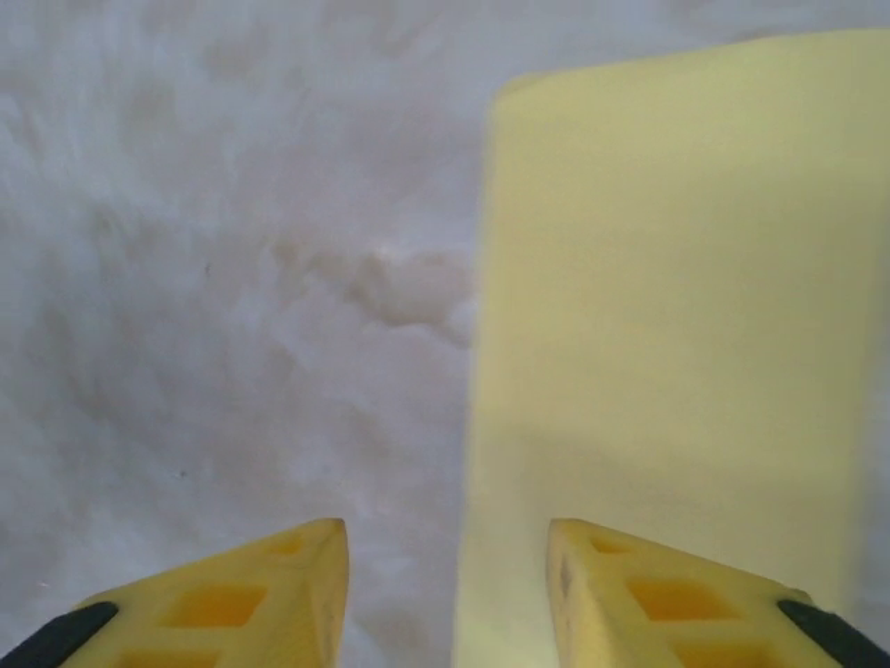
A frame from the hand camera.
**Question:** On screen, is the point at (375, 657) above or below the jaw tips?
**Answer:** below

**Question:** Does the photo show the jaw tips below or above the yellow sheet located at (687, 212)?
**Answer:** below

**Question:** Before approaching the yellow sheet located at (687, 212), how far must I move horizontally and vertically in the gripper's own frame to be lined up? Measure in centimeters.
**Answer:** right by 6.4, then up by 4.0

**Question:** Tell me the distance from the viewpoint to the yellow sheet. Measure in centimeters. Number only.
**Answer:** 14.4

